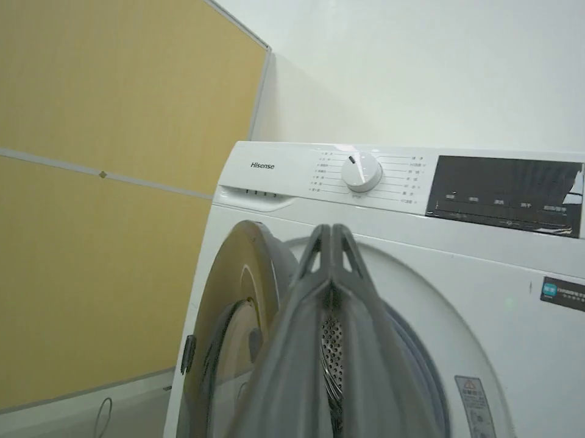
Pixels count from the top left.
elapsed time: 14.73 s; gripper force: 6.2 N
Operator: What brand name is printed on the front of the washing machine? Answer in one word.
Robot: Hisense
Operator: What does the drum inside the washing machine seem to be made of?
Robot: Perforated metal
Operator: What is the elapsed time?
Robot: The elapsed time is 14.73 s.
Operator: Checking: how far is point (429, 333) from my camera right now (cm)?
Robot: It's 33.0 cm away.
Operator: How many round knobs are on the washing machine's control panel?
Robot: There is one round knob on the control panel.
